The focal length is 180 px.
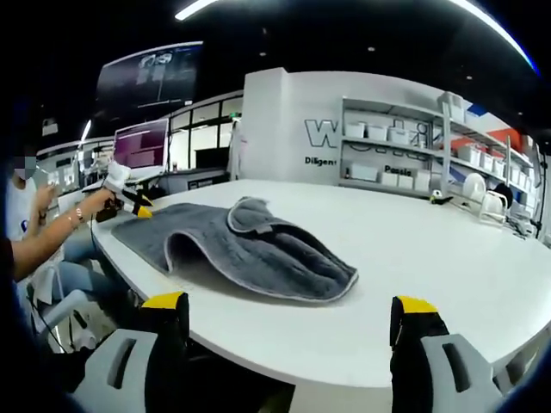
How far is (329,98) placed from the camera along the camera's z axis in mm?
2457

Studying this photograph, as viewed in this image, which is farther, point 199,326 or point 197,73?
point 197,73

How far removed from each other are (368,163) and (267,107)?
6.053 feet

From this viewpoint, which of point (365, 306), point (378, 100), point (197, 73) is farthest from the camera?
point (378, 100)

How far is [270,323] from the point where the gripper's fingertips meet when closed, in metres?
0.080

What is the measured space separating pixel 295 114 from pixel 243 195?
8.233 feet

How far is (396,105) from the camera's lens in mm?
1720

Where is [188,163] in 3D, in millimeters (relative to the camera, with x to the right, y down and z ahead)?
(-2603, -1406, 4272)

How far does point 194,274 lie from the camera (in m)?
0.238

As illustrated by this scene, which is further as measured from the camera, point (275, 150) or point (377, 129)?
point (275, 150)

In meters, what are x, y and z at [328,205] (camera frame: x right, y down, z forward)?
(0.165, -0.038, 0.688)

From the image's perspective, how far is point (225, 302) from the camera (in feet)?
0.640

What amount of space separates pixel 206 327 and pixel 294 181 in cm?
295.1

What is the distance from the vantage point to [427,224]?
1.616ft

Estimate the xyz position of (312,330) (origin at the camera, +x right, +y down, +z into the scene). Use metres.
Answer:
(0.028, 0.121, 0.161)

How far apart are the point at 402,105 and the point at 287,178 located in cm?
216.1

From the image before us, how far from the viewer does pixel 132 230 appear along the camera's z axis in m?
0.346

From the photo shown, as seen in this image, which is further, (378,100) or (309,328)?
(378,100)

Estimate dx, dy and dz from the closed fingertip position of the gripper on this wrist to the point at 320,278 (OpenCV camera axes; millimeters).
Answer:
(36, 31, 106)

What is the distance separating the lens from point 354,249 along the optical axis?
344 mm

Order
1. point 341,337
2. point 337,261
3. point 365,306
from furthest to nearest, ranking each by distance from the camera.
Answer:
1. point 337,261
2. point 365,306
3. point 341,337

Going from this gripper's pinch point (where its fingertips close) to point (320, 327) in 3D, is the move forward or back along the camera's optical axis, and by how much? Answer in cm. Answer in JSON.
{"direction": "forward", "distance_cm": 3.8}

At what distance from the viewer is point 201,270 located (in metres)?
0.252

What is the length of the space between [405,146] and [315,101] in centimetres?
158.5

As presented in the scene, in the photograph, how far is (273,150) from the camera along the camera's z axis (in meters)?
2.782

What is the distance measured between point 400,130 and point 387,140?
25.3 cm

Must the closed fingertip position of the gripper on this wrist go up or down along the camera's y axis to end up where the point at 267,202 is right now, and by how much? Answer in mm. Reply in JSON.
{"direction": "up", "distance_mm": 102}
